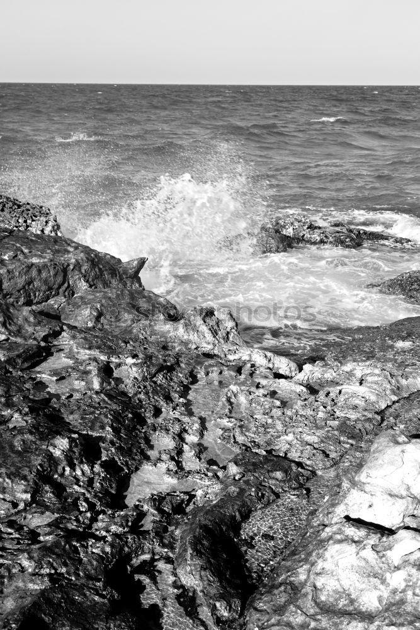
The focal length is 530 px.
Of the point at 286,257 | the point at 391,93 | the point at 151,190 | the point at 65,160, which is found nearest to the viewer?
the point at 286,257

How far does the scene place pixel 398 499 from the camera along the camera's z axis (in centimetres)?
301

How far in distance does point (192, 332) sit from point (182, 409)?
119 centimetres

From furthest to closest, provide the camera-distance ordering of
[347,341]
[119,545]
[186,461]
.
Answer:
[347,341] → [186,461] → [119,545]

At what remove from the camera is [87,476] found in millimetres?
3719

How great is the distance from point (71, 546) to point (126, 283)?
4177 mm

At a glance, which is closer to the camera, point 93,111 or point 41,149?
point 41,149

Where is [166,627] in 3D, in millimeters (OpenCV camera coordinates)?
(-231, 1664, 2814)

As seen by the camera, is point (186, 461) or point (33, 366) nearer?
point (186, 461)

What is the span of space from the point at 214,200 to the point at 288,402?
10079 mm

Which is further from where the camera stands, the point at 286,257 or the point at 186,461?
the point at 286,257

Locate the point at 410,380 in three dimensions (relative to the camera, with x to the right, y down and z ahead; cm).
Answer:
(191, 62, 502)

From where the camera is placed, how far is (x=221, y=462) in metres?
4.16

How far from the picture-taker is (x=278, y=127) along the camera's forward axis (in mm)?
28484

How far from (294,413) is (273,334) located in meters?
2.83

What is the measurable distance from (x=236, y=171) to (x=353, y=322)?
11.4 m

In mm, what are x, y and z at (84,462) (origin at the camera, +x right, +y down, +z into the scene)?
(-898, 1049, 3773)

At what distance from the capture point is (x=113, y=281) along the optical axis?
6668 mm

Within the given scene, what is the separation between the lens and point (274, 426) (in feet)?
14.8

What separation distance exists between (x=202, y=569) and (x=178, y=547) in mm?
260

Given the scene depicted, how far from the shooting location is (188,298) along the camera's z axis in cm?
887

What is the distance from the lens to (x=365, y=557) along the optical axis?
273cm
